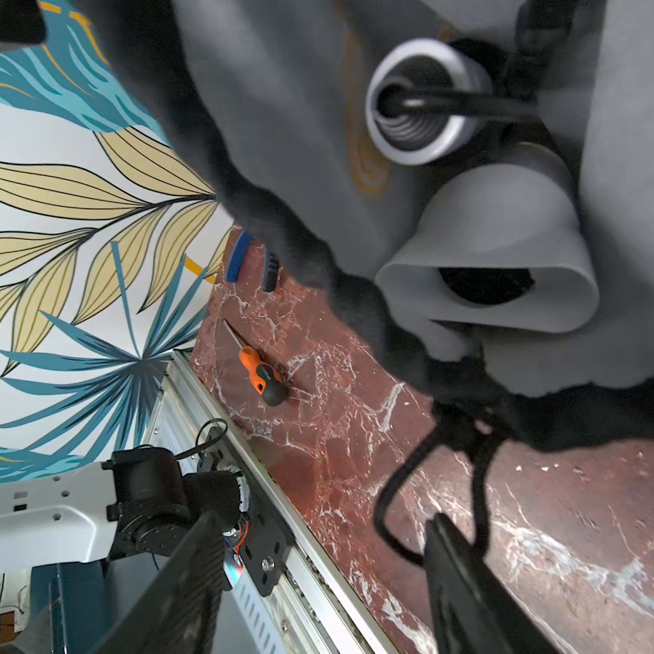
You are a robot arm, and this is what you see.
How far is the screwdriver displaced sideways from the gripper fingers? left 6.3 cm
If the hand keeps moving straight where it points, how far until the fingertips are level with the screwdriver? about 27.2 cm
